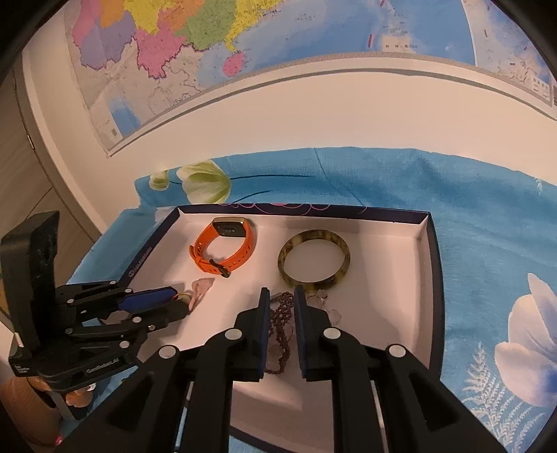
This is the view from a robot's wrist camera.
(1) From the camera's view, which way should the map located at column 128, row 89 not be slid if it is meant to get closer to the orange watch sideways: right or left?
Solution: Left
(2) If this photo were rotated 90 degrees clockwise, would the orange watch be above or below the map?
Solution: Below
